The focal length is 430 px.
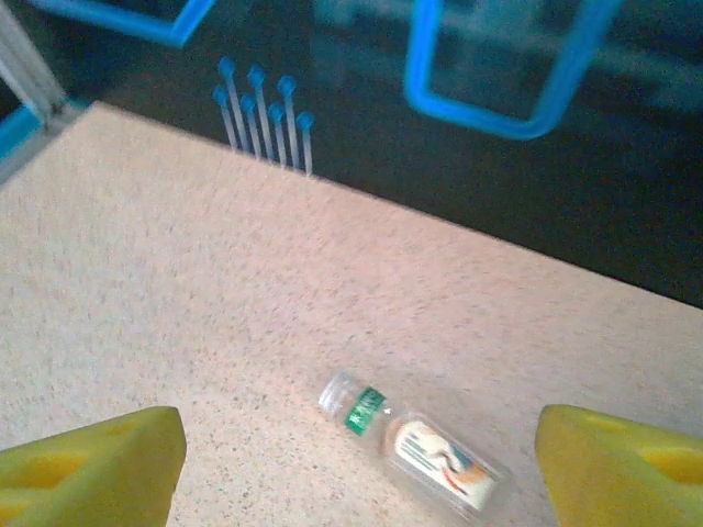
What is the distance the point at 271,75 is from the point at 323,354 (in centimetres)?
29.1

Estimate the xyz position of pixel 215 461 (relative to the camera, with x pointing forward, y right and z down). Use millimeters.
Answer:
(379, -122, 172)

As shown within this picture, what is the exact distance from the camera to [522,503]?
364 millimetres

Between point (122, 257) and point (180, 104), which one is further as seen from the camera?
point (180, 104)

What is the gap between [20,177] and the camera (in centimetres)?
54.4

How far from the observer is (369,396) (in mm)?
361

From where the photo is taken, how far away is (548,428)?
0.09 m

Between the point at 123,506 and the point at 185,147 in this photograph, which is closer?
the point at 123,506

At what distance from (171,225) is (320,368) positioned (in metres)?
0.25

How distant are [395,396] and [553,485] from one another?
1.087ft

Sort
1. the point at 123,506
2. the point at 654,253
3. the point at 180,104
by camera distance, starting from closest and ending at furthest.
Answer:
1. the point at 123,506
2. the point at 654,253
3. the point at 180,104

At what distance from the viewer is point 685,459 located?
0.231 ft

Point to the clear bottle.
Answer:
(423, 445)

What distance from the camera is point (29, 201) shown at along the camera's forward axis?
52.5 cm

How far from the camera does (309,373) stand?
0.42 metres

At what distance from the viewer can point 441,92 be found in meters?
0.38

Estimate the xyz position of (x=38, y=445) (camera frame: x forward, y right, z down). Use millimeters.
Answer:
(72, -53, 30)

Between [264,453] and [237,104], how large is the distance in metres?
0.38
